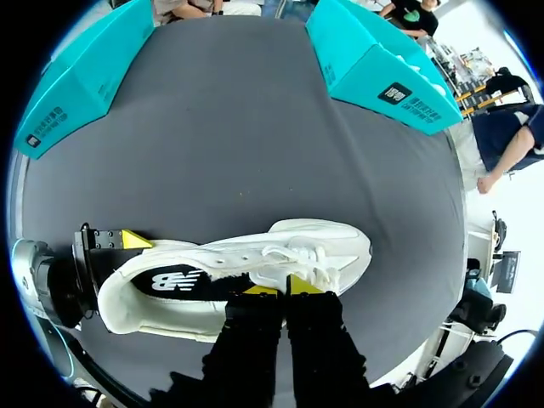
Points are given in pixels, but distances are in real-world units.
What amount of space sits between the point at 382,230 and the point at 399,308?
18.9cm

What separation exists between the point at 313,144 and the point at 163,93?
25.3 centimetres

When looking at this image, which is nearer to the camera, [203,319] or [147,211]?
[203,319]

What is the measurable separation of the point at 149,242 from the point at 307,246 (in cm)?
16.8

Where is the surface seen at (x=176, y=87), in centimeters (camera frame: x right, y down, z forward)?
(-17.0, -18.9, 19.1)

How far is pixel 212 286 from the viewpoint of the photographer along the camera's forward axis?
154mm

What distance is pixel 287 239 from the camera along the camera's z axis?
0.481 feet

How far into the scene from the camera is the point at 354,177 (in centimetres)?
26.1

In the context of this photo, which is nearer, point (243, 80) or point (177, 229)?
point (177, 229)

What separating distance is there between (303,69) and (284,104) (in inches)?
4.33

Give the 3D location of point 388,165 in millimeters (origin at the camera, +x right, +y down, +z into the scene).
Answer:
(192, -82, 289)

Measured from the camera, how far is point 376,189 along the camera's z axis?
10.73 inches

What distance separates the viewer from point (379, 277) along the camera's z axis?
0.26 meters

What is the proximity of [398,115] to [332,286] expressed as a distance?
38.0 centimetres

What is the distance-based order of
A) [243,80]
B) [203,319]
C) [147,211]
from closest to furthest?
[203,319]
[147,211]
[243,80]

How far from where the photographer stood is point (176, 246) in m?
0.17

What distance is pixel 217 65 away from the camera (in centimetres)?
21.2

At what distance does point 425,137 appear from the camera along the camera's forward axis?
359 mm

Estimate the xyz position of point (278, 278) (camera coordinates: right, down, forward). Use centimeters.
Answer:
(-0.5, 4.5, 11.0)

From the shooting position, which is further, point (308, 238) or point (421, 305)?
point (421, 305)

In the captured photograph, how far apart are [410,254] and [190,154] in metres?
0.42

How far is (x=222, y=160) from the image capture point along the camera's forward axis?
0.21 metres

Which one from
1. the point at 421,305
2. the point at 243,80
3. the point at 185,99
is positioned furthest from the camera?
the point at 421,305
